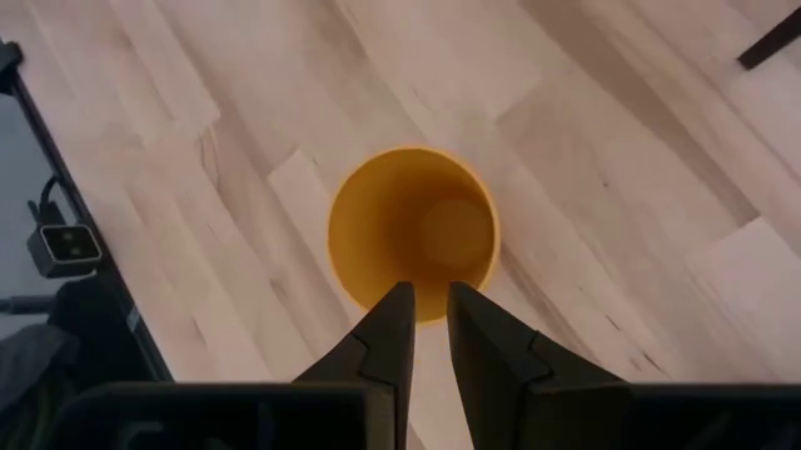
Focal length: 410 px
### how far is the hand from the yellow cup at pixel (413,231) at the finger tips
8.0 inches.

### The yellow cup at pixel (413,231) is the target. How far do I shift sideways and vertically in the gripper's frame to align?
0.1 inches to the right, 2.2 inches down.

